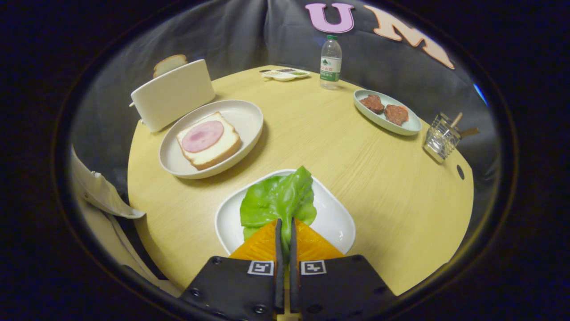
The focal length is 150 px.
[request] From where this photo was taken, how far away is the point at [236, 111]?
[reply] Close to 27.7 cm.
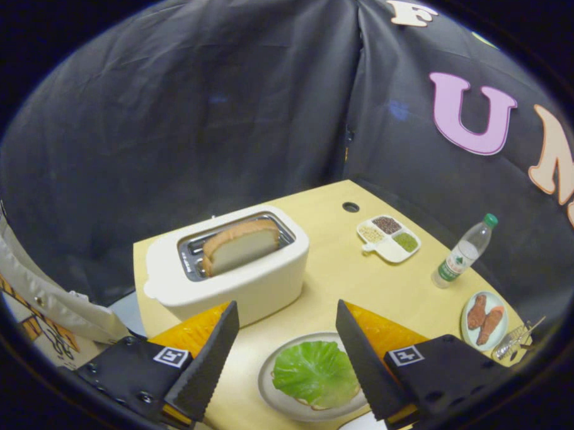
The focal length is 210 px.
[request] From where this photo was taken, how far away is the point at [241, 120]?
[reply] Close to 64.2 cm.
